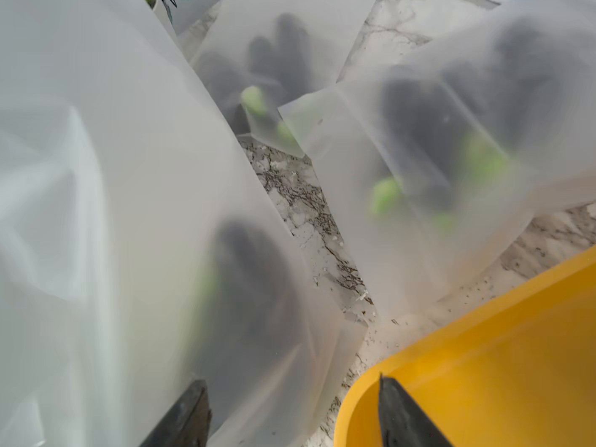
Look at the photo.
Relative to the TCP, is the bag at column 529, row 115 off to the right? Yes.
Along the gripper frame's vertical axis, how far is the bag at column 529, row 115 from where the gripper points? Up 2.6 inches.
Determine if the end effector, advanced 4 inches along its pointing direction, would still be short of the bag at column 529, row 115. Yes.
